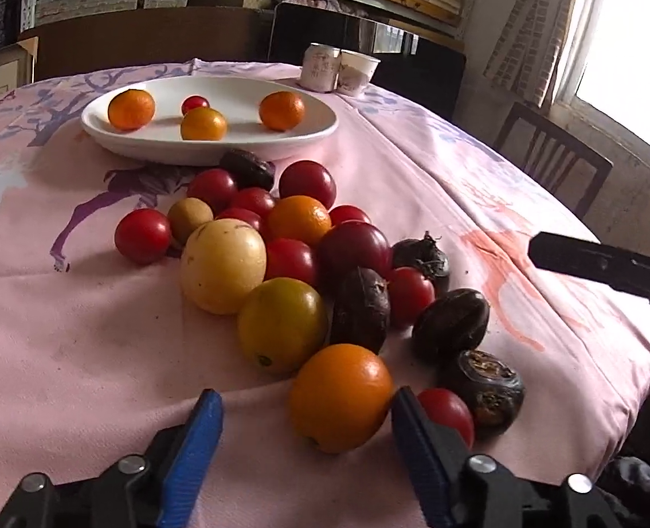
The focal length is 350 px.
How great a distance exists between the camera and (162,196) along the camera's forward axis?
0.226 m

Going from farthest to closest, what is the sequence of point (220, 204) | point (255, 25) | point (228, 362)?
point (255, 25), point (220, 204), point (228, 362)

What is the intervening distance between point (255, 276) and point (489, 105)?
5.726 ft

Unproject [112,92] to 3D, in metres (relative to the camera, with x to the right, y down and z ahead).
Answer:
(-0.232, -0.203, 0.311)

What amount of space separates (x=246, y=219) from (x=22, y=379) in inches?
5.42

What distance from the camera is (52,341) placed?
0.122m

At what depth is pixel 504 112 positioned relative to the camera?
1.404m

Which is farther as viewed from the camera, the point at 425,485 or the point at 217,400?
the point at 217,400

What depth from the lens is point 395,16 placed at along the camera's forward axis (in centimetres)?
131.2

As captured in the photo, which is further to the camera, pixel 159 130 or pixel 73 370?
pixel 159 130

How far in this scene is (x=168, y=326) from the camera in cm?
14.7

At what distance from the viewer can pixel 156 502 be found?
57 millimetres

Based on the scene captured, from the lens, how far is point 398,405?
103mm

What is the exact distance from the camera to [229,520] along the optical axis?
85 mm

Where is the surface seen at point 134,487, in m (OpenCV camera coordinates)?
(-0.042, 0.048, 0.058)

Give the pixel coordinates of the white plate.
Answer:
(321, 128)

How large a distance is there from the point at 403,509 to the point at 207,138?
0.941 ft

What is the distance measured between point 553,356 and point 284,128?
0.318 meters
